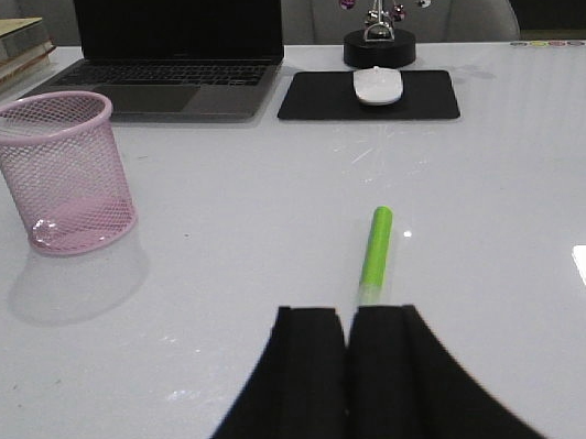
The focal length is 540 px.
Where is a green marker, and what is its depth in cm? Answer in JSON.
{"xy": [375, 252], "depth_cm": 38.0}
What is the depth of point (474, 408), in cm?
8.2
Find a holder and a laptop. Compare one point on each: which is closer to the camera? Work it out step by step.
Holder: pixel (64, 172), depth ≈ 38.1 cm
Laptop: pixel (170, 28), depth ≈ 78.0 cm
Depths: 38.1 < 78.0
Answer: holder
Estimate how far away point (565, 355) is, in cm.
31.5
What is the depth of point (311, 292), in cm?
36.9
